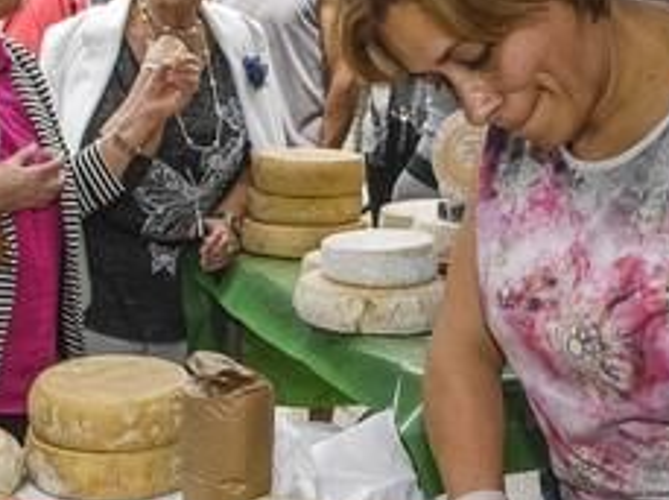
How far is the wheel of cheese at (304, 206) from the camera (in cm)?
394.9
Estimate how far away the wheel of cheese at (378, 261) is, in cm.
324.0
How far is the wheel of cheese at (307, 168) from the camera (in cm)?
391.2
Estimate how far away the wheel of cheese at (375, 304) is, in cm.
319.5
